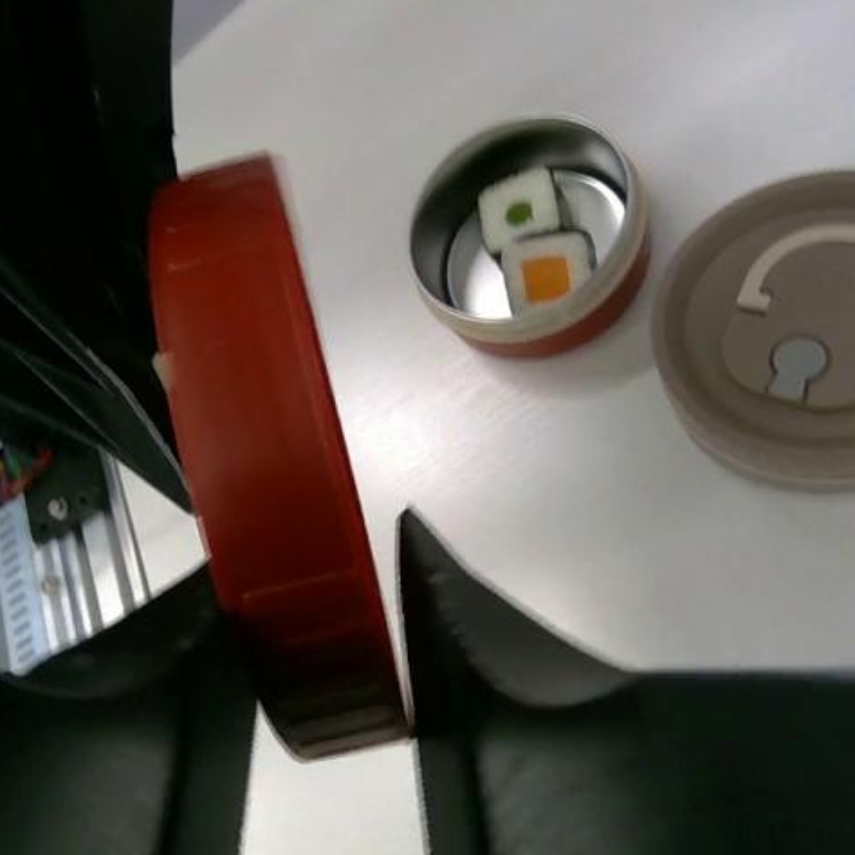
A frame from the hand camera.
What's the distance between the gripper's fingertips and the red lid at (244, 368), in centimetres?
6.4 centimeters
